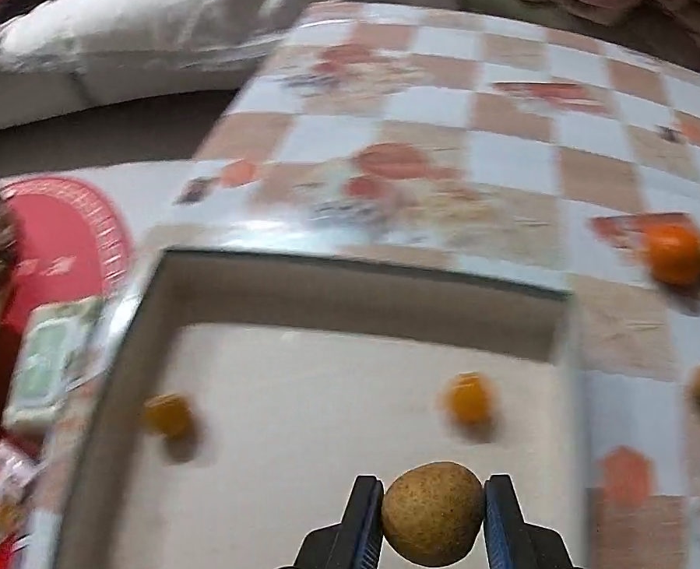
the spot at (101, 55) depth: 41.9 inches.
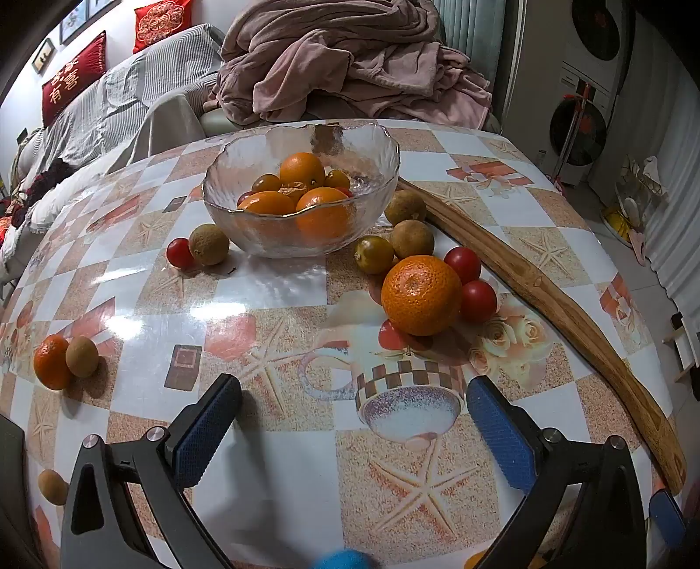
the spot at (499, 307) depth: 5.5 inches.
